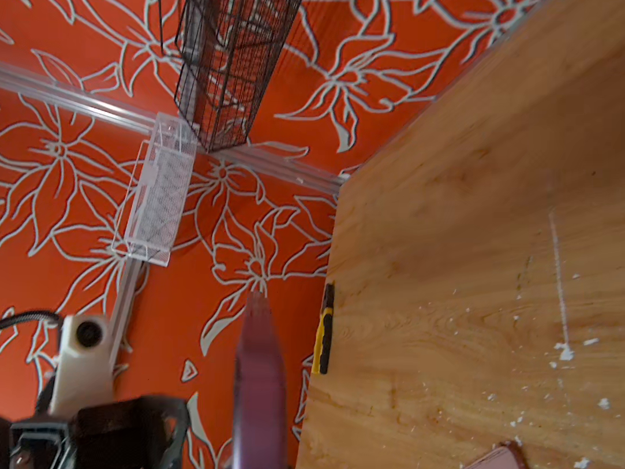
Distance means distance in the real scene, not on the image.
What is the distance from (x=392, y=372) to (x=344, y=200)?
0.44 meters

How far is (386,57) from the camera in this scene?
639 millimetres

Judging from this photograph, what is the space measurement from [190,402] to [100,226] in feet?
1.32

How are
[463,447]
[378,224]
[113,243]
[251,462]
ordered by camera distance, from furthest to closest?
[113,243] > [378,224] > [463,447] > [251,462]

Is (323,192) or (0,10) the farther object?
(323,192)

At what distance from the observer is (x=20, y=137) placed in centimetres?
76.9

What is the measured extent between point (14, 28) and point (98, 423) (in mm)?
735

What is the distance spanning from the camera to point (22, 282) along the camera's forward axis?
703mm

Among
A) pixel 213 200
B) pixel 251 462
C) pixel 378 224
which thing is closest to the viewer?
pixel 251 462

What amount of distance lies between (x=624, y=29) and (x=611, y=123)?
0.267ft

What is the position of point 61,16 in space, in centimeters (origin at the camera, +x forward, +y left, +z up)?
(62.5, 42.4, 34.3)

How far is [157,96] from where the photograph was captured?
0.80 m

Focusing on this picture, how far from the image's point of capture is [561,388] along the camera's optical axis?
1.105ft

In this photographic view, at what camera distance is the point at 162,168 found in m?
0.73

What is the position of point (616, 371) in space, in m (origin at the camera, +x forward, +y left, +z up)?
(0.305, -0.213, -0.093)

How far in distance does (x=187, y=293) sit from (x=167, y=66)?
1.398ft

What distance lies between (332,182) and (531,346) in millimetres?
664

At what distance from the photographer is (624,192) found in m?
0.34

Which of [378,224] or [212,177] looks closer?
[378,224]

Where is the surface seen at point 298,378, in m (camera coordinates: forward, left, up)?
(0.864, 0.036, -0.307)

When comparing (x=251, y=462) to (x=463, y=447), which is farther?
(x=463, y=447)

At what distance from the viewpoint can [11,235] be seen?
71.6cm

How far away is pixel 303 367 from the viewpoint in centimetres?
87.4
